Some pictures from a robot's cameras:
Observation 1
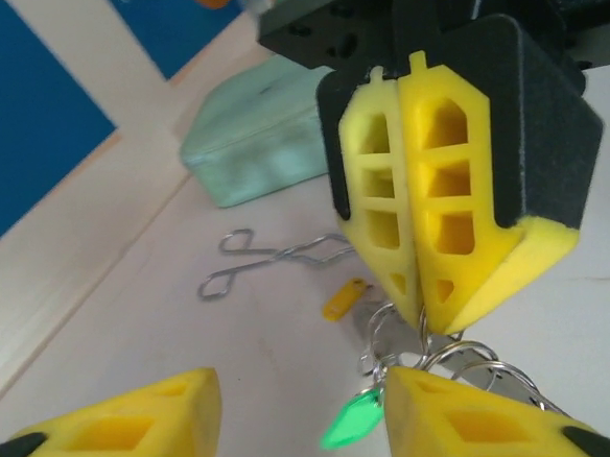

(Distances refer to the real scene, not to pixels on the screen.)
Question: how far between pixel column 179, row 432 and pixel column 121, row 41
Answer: 71.1 cm

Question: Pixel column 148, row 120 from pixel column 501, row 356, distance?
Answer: 62.8 cm

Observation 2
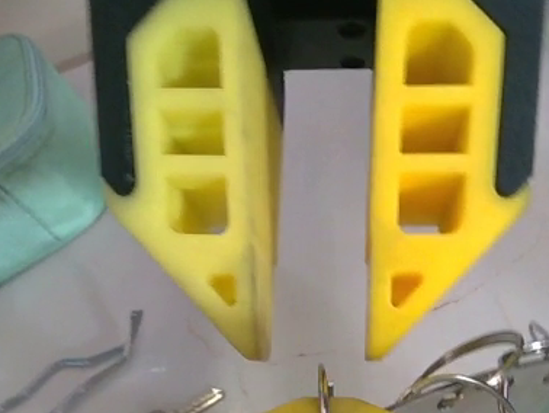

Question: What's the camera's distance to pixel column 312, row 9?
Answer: 13.2 cm

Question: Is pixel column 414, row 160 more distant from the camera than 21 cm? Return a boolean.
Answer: false

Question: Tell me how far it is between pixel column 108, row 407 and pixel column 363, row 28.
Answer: 26.9 cm

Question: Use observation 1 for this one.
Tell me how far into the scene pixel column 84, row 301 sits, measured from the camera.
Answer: 60.6 cm

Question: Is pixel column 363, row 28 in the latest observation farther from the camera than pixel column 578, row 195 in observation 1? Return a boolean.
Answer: true

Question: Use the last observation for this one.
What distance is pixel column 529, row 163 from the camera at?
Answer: 8.8 cm

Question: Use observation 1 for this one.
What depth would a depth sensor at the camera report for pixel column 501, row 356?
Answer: 27.3 cm

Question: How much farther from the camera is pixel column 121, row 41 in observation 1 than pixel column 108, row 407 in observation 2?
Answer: 31.7 cm

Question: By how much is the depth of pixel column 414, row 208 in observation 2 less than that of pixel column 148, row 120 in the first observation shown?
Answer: 58.1 cm

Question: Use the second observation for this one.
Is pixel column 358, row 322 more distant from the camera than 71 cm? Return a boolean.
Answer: false

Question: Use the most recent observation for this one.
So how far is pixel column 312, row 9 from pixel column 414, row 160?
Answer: 5.8 cm

